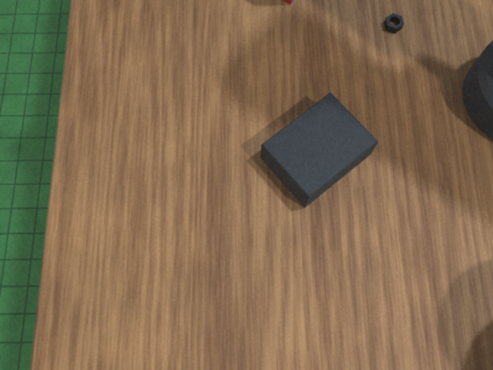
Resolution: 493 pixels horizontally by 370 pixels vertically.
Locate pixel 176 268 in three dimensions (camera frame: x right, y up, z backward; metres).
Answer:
(-0.047, -0.056, -0.348)

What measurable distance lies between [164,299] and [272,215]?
92mm

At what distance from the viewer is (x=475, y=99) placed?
1.204 feet

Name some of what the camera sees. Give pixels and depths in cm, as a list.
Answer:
- box [317, 149]: 34.9 cm

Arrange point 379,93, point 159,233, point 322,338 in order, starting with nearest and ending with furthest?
point 322,338 < point 159,233 < point 379,93

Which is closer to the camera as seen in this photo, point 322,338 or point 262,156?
point 322,338

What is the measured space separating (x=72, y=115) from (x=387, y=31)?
0.822 ft

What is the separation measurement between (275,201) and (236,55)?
4.76 inches

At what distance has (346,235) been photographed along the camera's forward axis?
35.6 centimetres

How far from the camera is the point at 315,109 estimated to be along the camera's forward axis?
35.8cm

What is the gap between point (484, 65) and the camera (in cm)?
36.0

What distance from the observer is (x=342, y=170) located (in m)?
0.345

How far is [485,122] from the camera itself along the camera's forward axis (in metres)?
0.367

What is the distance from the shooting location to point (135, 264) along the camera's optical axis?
1.145 ft

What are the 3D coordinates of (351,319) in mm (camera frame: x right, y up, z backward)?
(69, -88, -338)

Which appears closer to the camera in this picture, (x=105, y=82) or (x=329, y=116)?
(x=329, y=116)

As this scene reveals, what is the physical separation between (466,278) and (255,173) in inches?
6.27

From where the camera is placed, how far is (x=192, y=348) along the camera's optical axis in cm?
33.2
